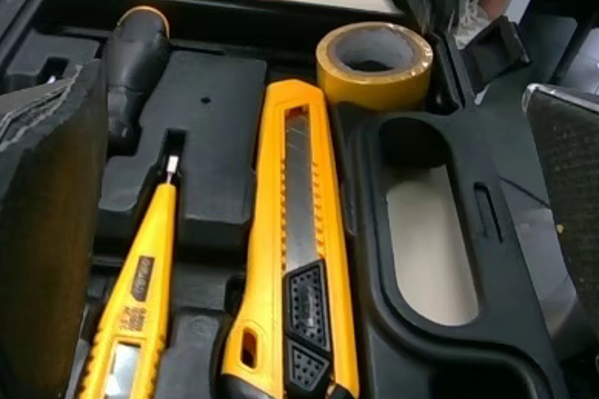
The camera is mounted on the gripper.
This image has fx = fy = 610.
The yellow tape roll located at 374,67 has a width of 4.4 cm.
